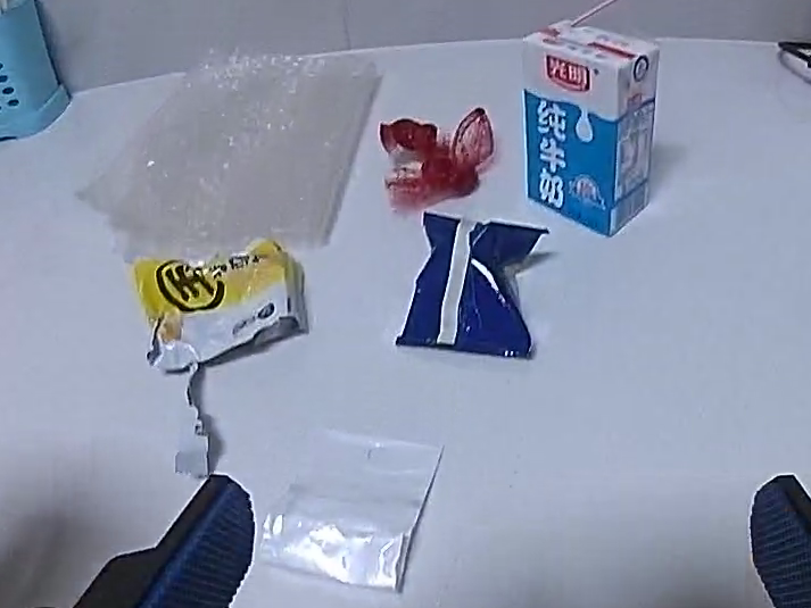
open gripper how much for the blue milk carton seen at (x=589, y=82)? Report lengths in mm. A rough figure will do. Leave out the unit.
72
So how far away from us is the blue packet seen at (x=463, y=307) in this picture? Report lengths in mm. A rough figure will do. Leave out the unit.
345
